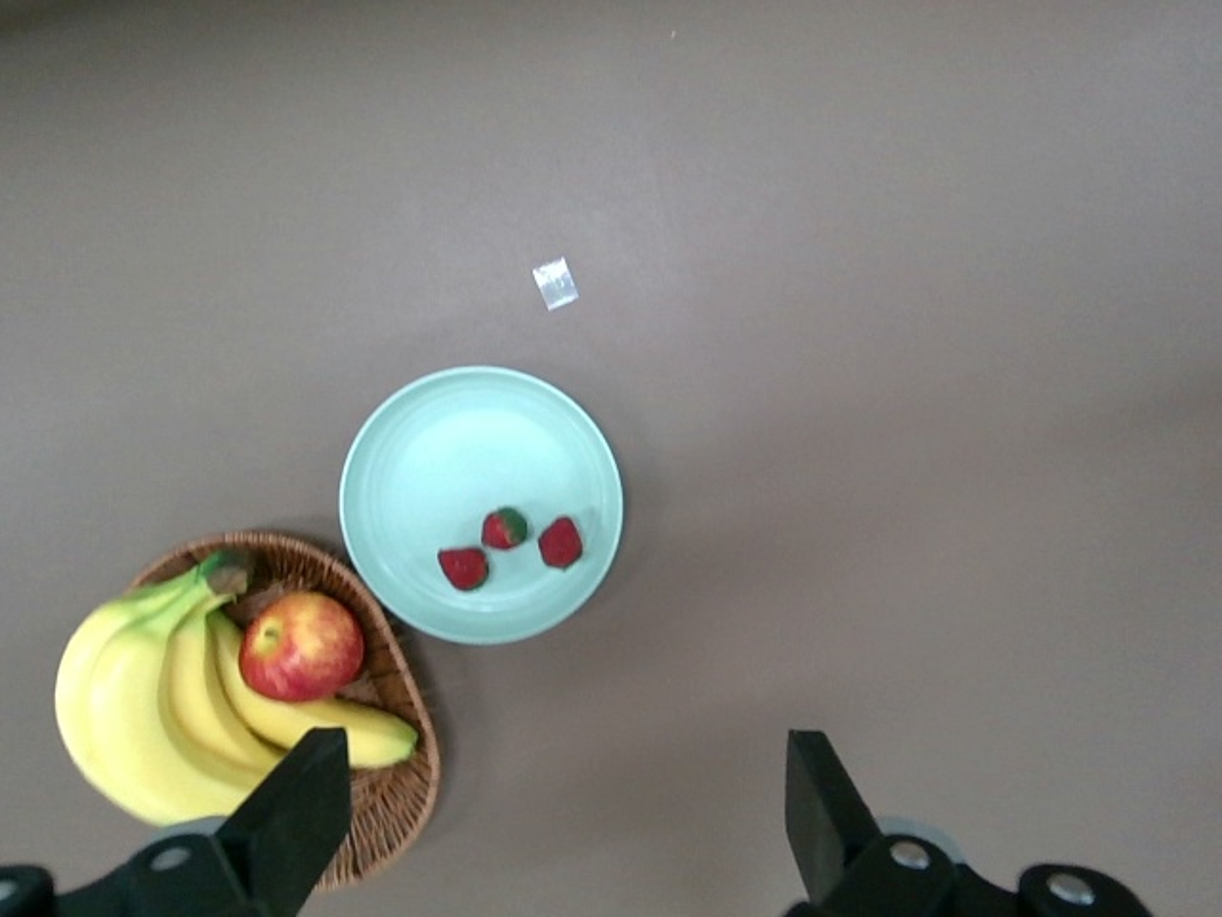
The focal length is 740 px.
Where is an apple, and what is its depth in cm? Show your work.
Location: (302, 648)
Edges: (241, 645), (363, 645)
Apparent size = 363 - 241 = 122 px
True size ≈ 7.8 cm
Distance = focal length × true size / apparent size = 740 × 7.8 / 122 = 47.3 cm
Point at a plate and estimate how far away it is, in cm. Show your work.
Location: (472, 440)
Edges: (340, 505), (621, 505)
Apparent size = 621 - 340 = 281 px
True size ≈ 19.7 cm
Distance = focal length × true size / apparent size = 740 × 19.7 / 281 = 51.9 cm
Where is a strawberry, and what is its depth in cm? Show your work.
Location: (562, 539)
Edges: (550, 524), (570, 565)
Apparent size = √((570 - 550)² + (565 - 524)²) = 46 px
True size ≈ 3.2 cm
Distance = focal length × true size / apparent size = 740 × 3.2 / 46 = 51.5 cm
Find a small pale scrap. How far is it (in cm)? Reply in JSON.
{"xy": [554, 277], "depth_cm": 52.3}
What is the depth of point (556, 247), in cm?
52.0
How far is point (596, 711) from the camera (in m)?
0.57
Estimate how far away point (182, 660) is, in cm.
47.3
